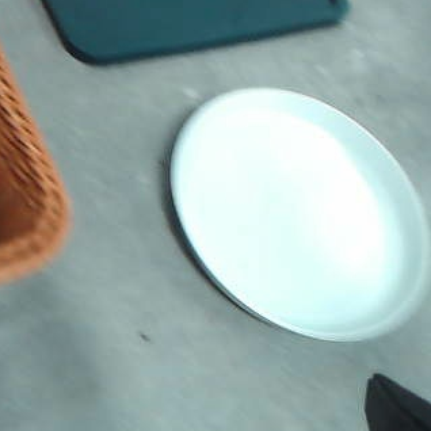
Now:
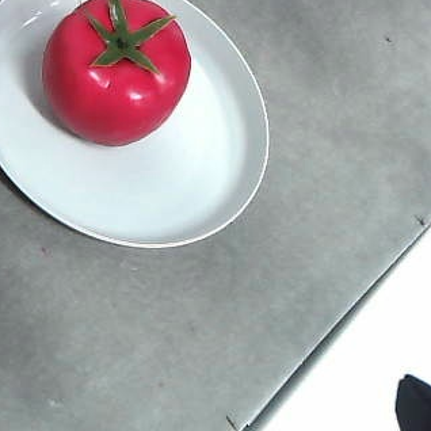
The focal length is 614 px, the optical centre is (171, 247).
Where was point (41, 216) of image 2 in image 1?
[211, 288]
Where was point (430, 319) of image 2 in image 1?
out of view
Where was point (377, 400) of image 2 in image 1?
out of view
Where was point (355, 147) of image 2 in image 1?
out of view
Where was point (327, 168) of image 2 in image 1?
out of view
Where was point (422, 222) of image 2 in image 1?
out of view
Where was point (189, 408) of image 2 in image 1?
out of view
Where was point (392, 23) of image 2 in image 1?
out of view
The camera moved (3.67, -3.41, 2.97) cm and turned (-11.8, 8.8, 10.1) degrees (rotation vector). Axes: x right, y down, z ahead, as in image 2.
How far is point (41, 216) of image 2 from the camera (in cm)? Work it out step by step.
Same point in image 1: (211, 288)
Lens distortion: small
With the camera's turn undone = (211, 288) rotated by (11.8, -8.8, -10.1) degrees = (112, 162)
Shift in x = 112 - 41 = 71 px
Pixels from centre = 112 - 171 = -59 px
Depth = (focal length * move right - pixels from centre * move ahead) / shift = (614 * 3.67 - (-59) * 2.97) / 71 = (2253.38 - (-175.23)) / 71 = 2428.61 / 71 = 34.2 cm
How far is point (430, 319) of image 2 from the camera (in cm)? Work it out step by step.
Same point in image 1: out of view, so can't triangulate
Estimated depth: about 42.7 cm
